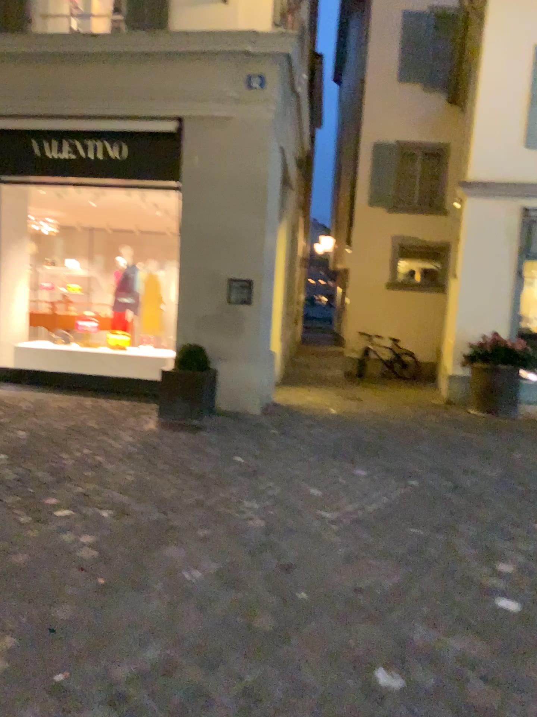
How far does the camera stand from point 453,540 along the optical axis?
10.4 ft

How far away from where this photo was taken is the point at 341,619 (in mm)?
2344

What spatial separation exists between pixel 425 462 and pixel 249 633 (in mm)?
2900

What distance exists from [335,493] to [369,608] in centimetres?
141

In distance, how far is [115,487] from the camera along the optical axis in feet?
12.1

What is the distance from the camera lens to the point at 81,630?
2.18m

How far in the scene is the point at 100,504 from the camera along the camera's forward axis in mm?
3398

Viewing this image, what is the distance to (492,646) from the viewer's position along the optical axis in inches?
87.1

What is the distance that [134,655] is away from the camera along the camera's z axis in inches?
80.7

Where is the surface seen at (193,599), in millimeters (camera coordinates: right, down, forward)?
(-308, 1029, 2432)

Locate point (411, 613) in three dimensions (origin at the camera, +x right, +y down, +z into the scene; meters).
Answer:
(0.59, 1.08, 2.42)

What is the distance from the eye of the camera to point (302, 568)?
8.98 feet

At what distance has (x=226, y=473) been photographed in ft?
13.4

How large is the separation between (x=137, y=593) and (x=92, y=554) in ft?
1.42

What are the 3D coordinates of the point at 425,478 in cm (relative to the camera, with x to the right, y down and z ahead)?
(116, 94, 430)
